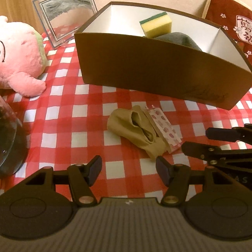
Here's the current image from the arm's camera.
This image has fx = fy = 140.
Q1. Depth of the yellow-green sponge seen at (157, 24) from the viewer?
A1. 26.1 centimetres

Q2. What's the distance between the brown cardboard box seen at (164, 71) and the pink-patterned paper label seen at (165, 127)?
A2. 9.4 centimetres

Q3. The brown cardboard box seen at (164, 71) and the spot at pixel (52, 53): which one is nearer to the camera?
A3. the brown cardboard box seen at (164, 71)

Q4. I need to know which is nearer the camera, the grey cloth seen at (180, 39) or the pink-patterned paper label seen at (165, 127).
A4. the pink-patterned paper label

Q5. From where this photo was taken, how far away is the spot at pixel (54, 66)?
A5. 30.9 centimetres

Q6. Do you think the spot at pixel (7, 112) or the spot at pixel (200, 103) is closer to the camera?
A6. the spot at pixel (7, 112)

Q7. From where this photo was taken, how far away is the spot at pixel (103, 29)?
A7. 31.1 centimetres

